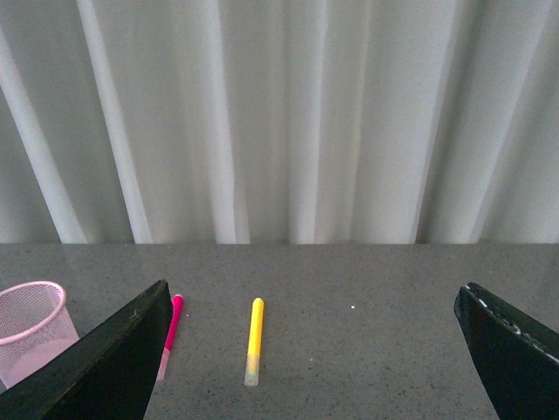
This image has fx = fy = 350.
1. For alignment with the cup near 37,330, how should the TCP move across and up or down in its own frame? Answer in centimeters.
left 24.5 / down 19.7
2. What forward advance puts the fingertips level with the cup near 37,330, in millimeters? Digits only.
158
